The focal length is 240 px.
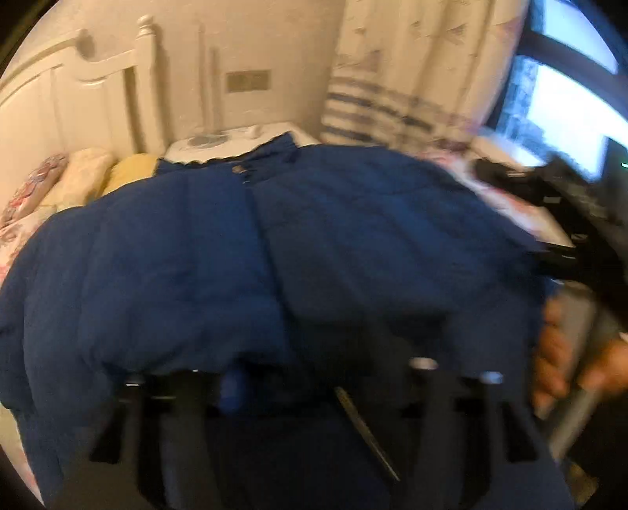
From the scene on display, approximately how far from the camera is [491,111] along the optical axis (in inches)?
22.83

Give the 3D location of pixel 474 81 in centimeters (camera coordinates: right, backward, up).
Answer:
(31.2, -29.0, 34.0)

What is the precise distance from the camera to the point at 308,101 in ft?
2.86

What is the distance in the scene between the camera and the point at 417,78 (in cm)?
45.4

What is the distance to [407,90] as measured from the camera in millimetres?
506

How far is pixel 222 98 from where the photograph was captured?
727 millimetres

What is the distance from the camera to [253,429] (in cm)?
8.4

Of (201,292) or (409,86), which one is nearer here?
(201,292)

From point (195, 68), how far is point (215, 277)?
3.012 ft

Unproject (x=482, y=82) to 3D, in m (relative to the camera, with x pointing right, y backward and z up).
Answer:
(0.327, -0.284, 0.337)

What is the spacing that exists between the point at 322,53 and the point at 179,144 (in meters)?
0.68

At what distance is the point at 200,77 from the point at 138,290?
91.3cm

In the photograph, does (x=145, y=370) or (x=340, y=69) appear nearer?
(x=145, y=370)

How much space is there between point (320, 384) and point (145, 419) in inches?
2.95

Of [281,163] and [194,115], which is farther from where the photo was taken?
[194,115]

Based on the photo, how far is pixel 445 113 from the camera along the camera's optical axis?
14.89 inches

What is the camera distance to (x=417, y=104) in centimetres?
50.8
